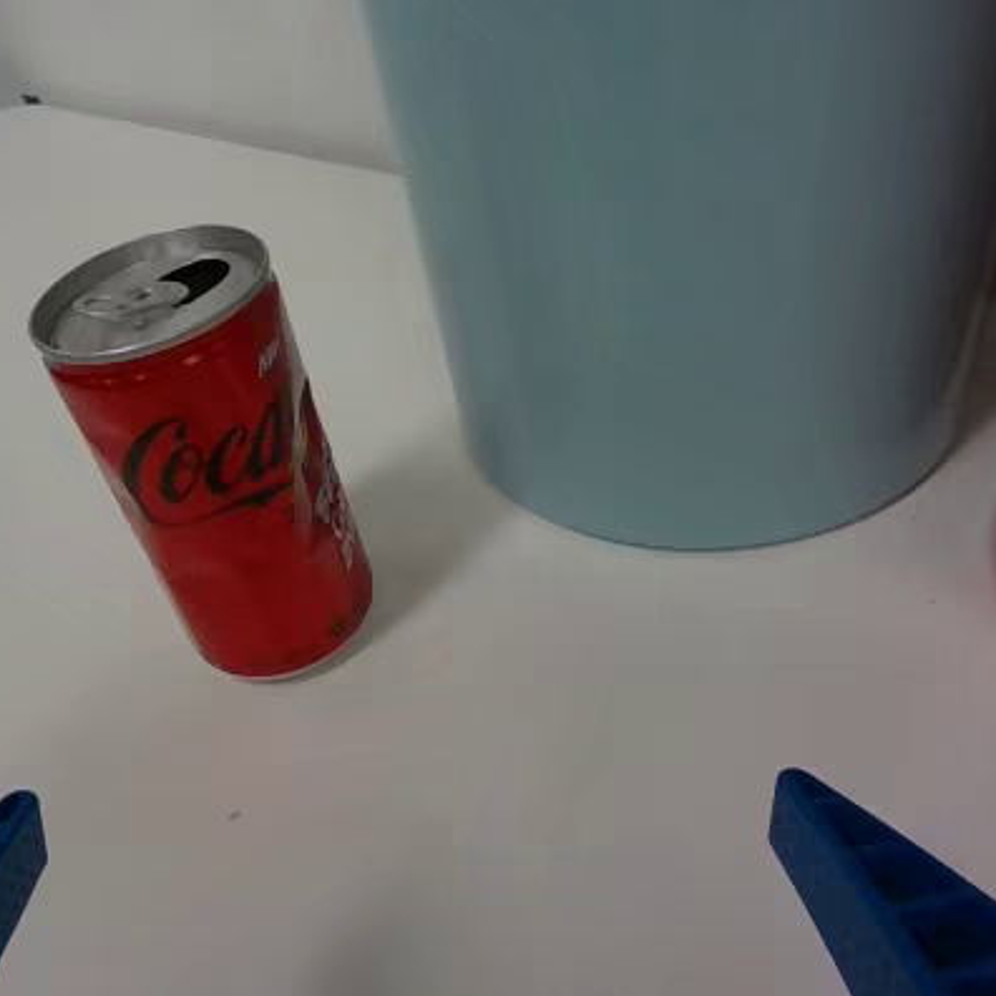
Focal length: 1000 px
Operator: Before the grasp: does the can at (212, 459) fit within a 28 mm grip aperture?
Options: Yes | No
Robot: No
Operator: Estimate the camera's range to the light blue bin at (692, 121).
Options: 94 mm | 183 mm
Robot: 183 mm
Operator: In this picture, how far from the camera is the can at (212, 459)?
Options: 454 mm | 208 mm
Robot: 208 mm
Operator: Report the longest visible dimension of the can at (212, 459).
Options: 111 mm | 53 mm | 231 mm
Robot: 111 mm
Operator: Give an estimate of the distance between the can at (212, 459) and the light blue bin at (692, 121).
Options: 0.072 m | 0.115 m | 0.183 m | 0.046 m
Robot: 0.115 m
